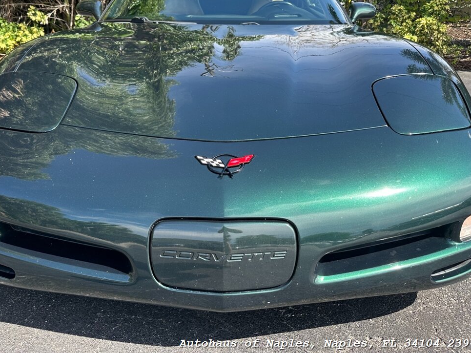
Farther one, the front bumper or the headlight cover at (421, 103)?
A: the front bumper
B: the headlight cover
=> B
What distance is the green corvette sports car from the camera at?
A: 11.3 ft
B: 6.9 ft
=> B
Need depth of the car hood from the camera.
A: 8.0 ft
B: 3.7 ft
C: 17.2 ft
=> A
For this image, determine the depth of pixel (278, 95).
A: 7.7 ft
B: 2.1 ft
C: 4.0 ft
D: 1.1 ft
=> A
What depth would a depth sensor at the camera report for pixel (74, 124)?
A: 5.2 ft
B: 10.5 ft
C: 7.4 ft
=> C
